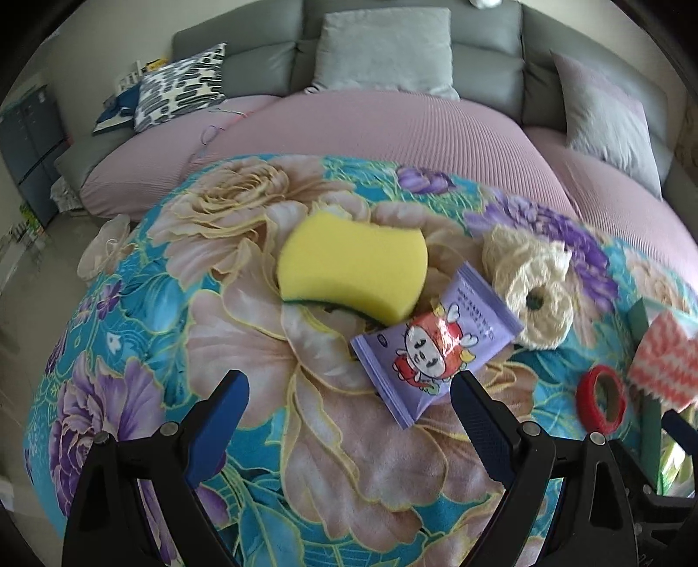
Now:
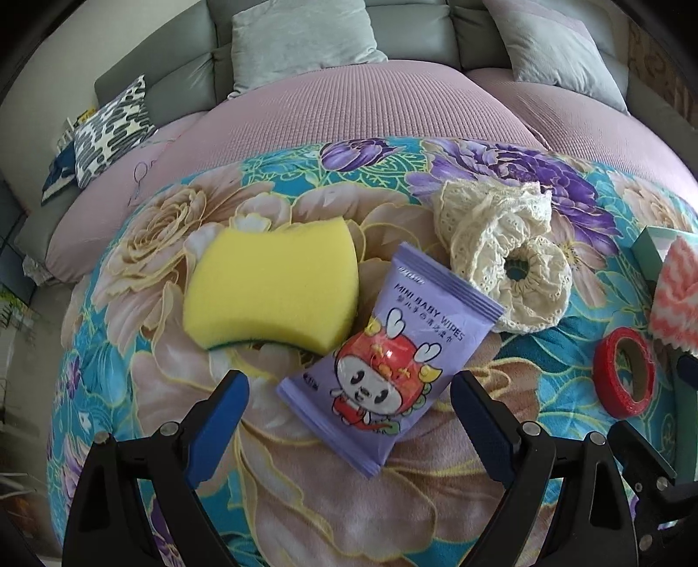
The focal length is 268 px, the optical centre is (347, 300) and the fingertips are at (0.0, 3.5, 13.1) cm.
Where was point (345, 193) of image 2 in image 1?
[415, 212]
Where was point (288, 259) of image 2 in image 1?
[378, 248]
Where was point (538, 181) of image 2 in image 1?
[564, 242]
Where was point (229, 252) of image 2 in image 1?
[325, 228]
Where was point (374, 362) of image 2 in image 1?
[434, 335]
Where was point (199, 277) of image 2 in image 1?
[296, 240]
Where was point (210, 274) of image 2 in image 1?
[308, 240]
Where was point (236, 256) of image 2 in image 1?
[334, 233]
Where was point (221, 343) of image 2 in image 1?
[300, 299]
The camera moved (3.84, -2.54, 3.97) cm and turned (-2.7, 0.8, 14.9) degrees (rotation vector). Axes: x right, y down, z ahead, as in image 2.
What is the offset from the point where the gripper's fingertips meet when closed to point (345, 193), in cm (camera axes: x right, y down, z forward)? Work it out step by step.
Same point in image 1: (415, 212)
Lens distortion: too large to triangulate
Depth by eye: about 20.0 cm
Right of the camera: about -0.2 cm
Down from the camera: about -8.4 cm
From the fingertips = (right, down, depth) - fingertips = (-0.2, -8.4, 20.0) - (0.0, 3.5, 13.1) = (-0.2, -11.9, 6.9) cm
Between the fingers? no
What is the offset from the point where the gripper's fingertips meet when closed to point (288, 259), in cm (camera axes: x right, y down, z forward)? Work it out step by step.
Same point in image 1: (378, 248)
Lens distortion: small
Corrected for the turn = (378, 248) rotated by (2.7, -0.8, -14.9) degrees = (358, 229)
Shift in x = 358 - 288 = 70 px
Pixels from centre = 358 - 347 = 11 px
Depth = (focal length * move right - pixels from centre * move ahead) / shift = (268 * 3.84 - 11 * 3.97) / 70 = (1029.12 - 43.67) / 70 = 985.45 / 70 = 14.1 cm
Right of the camera = (x - centre x) * depth / focal length = (288 - 347) * 14.1 / 268 = -3.1 cm
Down from the camera = (y - centre y) * depth / focal length = (259 - 300) * 14.1 / 268 = -2.2 cm
From the fingertips = (right, down, depth) - fingertips = (-3.1, -2.2, 14.1) - (0.0, 3.5, 13.1) = (-3.1, -5.7, 1.0) cm
Between the fingers? no
